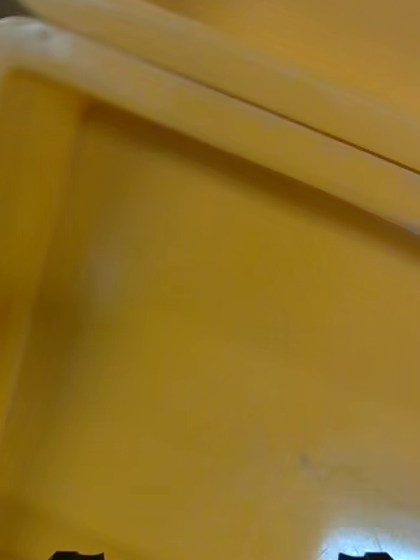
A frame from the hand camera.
- depth to the bare orange bin floor at (236, 371): 25.1 centimetres
- deeper of pixel (12, 279) and pixel (146, 29): pixel (12, 279)
- camera-to-pixel (341, 416) distance: 24.8 centimetres
- d(pixel (156, 253), the bare orange bin floor at (236, 371)): 6.9 centimetres
- pixel (94, 108) range from camera: 23.1 centimetres
- depth to pixel (415, 240): 22.3 centimetres
